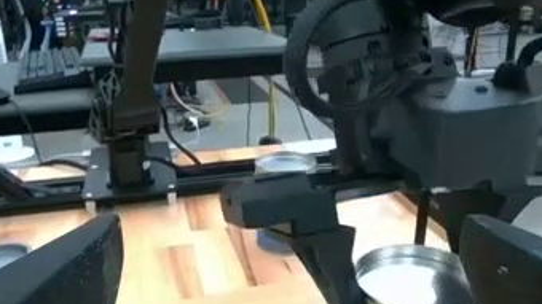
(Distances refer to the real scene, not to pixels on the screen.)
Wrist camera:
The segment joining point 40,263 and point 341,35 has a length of 20.9 cm.
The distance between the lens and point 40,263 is 7.9 cm.
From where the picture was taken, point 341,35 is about 26.0 cm away.
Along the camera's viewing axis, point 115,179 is 70.2 cm out.
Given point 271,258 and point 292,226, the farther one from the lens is point 271,258.
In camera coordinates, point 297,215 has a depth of 23.8 cm.
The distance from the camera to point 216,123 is 348.5 cm.
